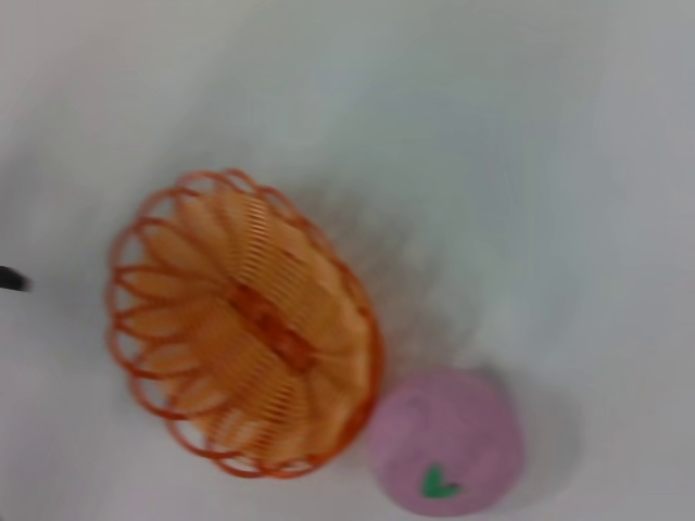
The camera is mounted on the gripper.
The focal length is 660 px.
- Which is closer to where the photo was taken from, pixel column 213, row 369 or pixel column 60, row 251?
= pixel column 213, row 369
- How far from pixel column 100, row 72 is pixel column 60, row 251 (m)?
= 0.133
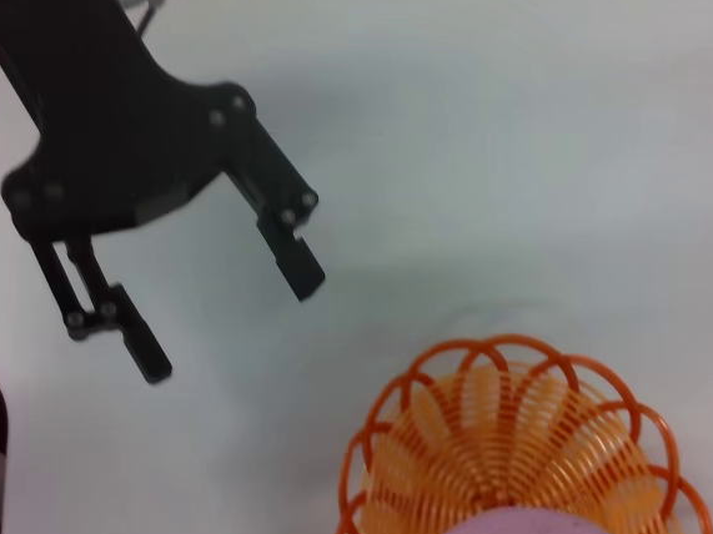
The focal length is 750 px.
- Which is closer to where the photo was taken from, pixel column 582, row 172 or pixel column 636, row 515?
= pixel column 636, row 515
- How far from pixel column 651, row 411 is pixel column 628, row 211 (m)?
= 0.128
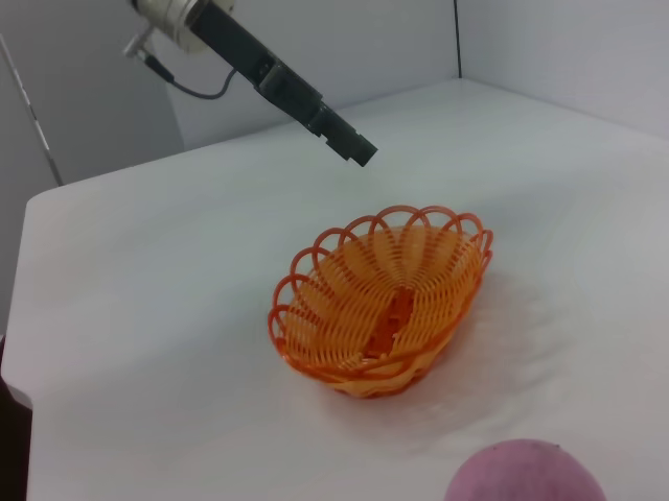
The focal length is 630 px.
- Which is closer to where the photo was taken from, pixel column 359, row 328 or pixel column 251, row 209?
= pixel column 359, row 328
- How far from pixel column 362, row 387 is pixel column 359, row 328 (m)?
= 0.062
